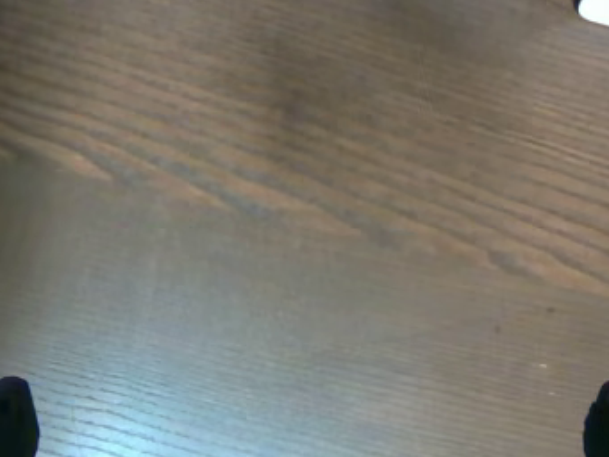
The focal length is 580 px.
Q1. At what distance from the camera does the surface at [515, 79] appear? Reply in plain English.
A1. From the viewpoint of this photo, the surface at [515, 79] is 387 millimeters away.

Q2. Guess how far the surface at [477, 140] is from the lens. Reply in plain English.
A2. Along the camera's viewing axis, the surface at [477, 140] is 381 millimeters out.

Q3. quick q: the surface at [125, 407] under 700 millimeters from the cam? True or false?
A3. true

Q4. Depth reading at the surface at [43, 272]? Reply in plain English.
A4. The surface at [43, 272] appears at a camera distance of 347 millimeters.

Q5. So is the surface at [309, 213] further from the camera than 500 millimeters, would you say? True or false?
A5. false

Q6. Find the distance between the surface at [554, 209] and the camera. Reply in plain English.
A6. The surface at [554, 209] is at a depth of 382 millimeters.

